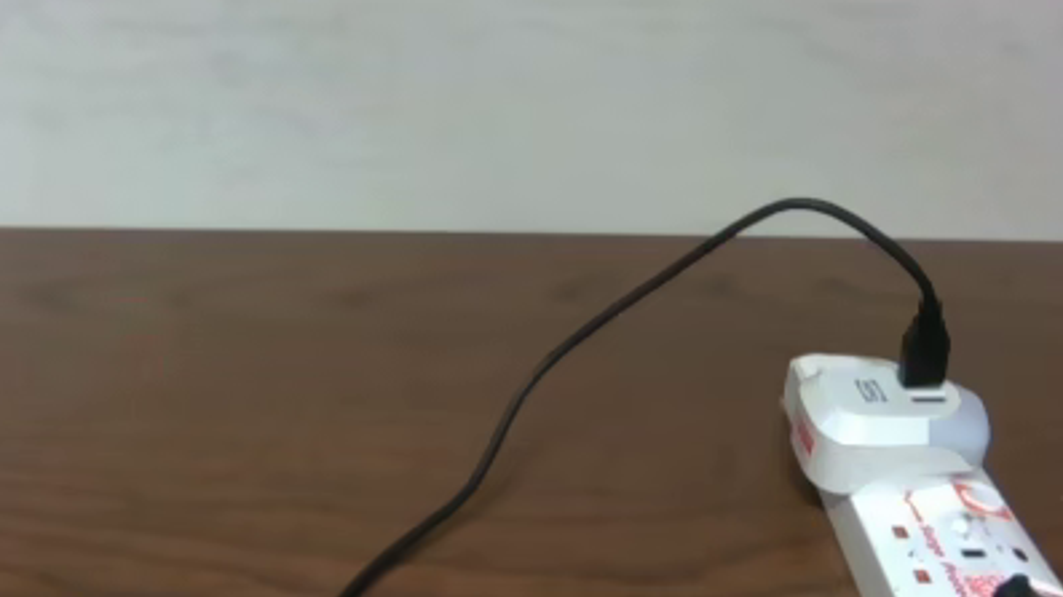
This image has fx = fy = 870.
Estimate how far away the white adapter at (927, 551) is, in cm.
32.1
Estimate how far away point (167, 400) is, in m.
0.446
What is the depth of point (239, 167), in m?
0.608
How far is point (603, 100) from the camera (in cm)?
57.9
